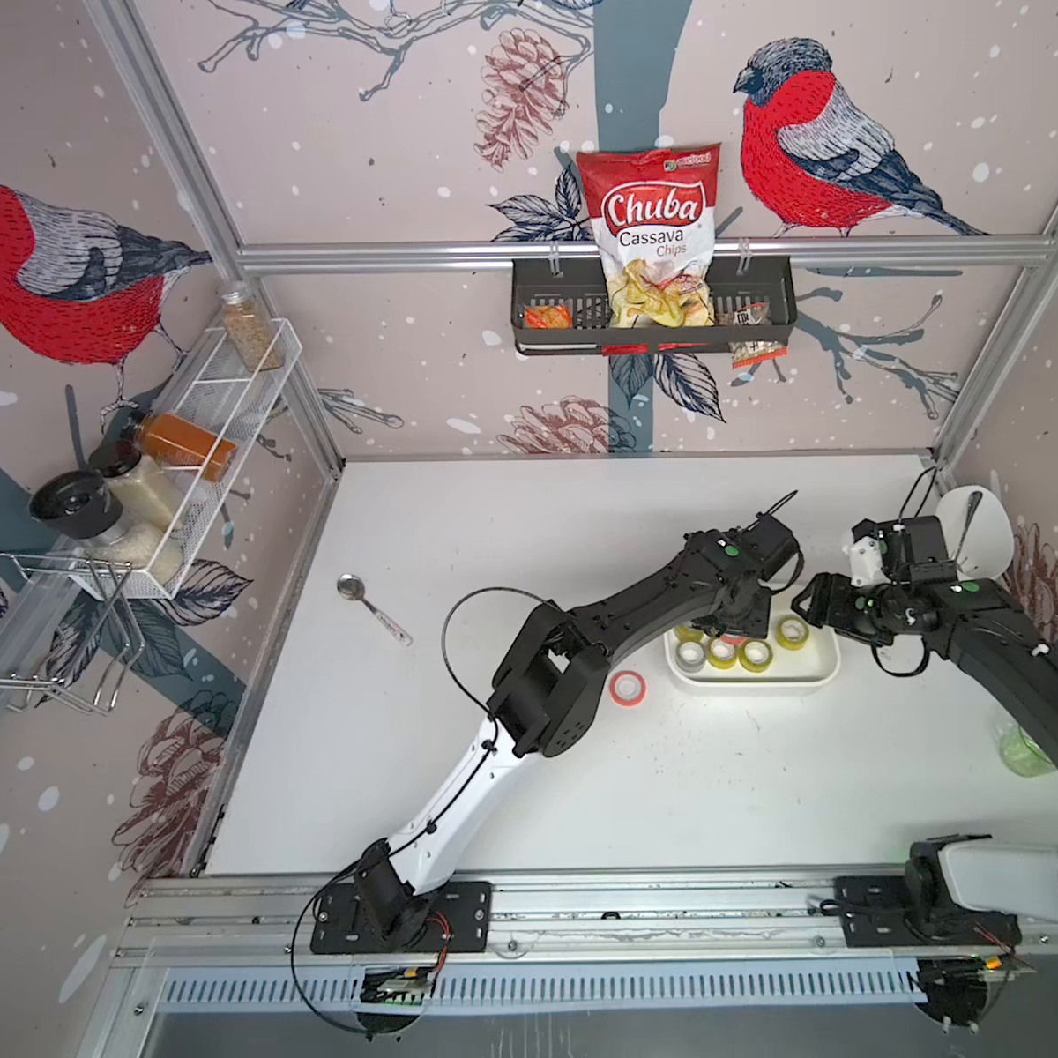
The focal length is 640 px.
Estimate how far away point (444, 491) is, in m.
1.206
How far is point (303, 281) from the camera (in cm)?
100.5
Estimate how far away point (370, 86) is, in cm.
80.5
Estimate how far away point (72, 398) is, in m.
0.696
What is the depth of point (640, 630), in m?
0.626
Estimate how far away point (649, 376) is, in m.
1.161
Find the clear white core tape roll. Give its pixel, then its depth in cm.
(691, 656), 95.2 cm
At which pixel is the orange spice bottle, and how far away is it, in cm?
(165, 437), 72.0 cm
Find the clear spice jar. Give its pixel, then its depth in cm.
(253, 324), 85.8 cm
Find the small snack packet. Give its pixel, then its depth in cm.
(741, 354), 91.3 cm
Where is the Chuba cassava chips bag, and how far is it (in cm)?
(651, 210), 82.0 cm
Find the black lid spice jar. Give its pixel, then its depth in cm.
(84, 505), 58.7 cm
